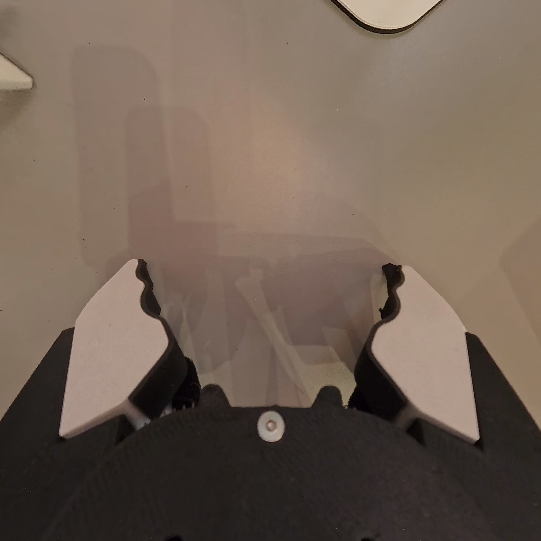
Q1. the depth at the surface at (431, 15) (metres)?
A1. 0.154 metres

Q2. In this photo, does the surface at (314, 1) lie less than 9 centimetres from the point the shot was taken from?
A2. nope

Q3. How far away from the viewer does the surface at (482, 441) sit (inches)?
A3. 2.0 inches

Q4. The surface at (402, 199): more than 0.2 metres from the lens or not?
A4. nope

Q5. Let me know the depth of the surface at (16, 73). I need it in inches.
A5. 5.3 inches

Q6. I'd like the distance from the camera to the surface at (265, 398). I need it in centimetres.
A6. 12.5 centimetres

